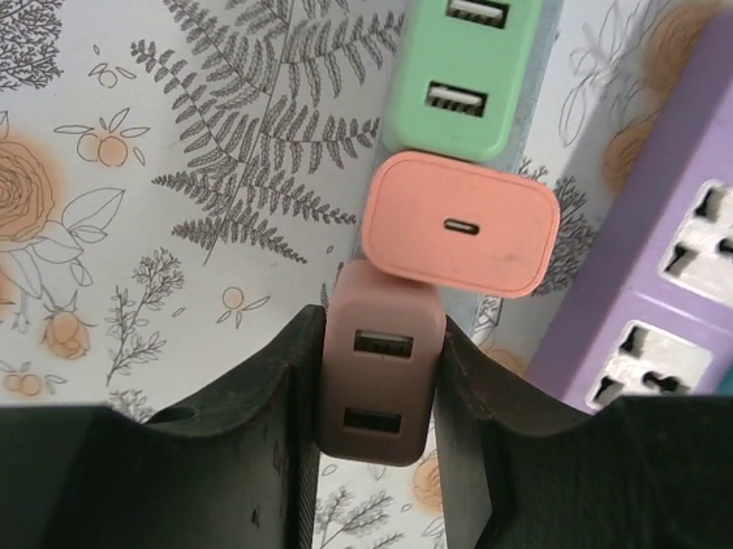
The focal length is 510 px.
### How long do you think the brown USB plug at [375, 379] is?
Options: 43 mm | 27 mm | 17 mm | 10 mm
43 mm

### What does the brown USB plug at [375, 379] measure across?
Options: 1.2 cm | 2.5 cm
2.5 cm

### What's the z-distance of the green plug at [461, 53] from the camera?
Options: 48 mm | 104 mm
104 mm

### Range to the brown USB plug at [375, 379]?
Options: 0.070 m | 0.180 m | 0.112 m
0.112 m

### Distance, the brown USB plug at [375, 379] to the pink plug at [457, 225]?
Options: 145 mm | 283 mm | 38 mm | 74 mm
38 mm

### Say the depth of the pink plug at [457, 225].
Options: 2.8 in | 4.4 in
4.4 in

